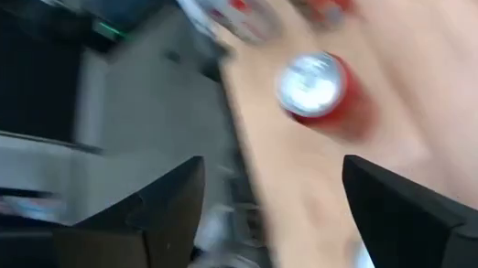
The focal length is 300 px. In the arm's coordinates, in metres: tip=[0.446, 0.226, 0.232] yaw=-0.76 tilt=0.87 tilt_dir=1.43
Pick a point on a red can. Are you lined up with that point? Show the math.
Red can: pixel (323, 100)
Spot straight below the gripper: (394, 195)
Gap right in the picture ≈ -0.022 m
Gap up in the picture ≈ 0.066 m
Picture right, in the arm's axes = (cos(yaw), sin(yaw)) = (cos(-0.76), sin(-0.76)) = (0.725, -0.689)
Picture up, in the arm's axes = (-sin(yaw), cos(yaw)) = (0.689, 0.725)
Move = gap right × picture right + gap up × picture up = -0.022 × (0.725, -0.689) + 0.066 × (0.689, 0.725) = (0.030, 0.063) m
Goal = tip + move = (0.446, 0.226) + (0.030, 0.063) = (0.476, 0.289) m
Length of the move = √(0.030² + 0.063²) = 0.070 m
Lined up (within 0.02 m)? 0.070 ≥ 0.02, so no
